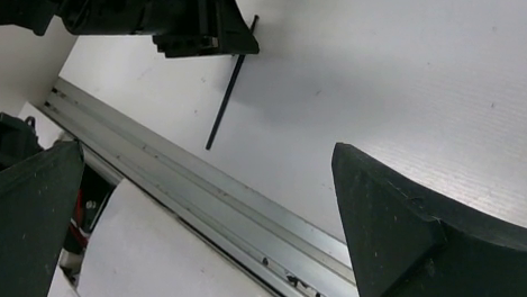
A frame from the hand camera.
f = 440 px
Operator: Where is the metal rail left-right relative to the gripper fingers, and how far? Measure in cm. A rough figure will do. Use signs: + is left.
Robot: -7
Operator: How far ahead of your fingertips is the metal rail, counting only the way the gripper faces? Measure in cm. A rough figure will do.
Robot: 5
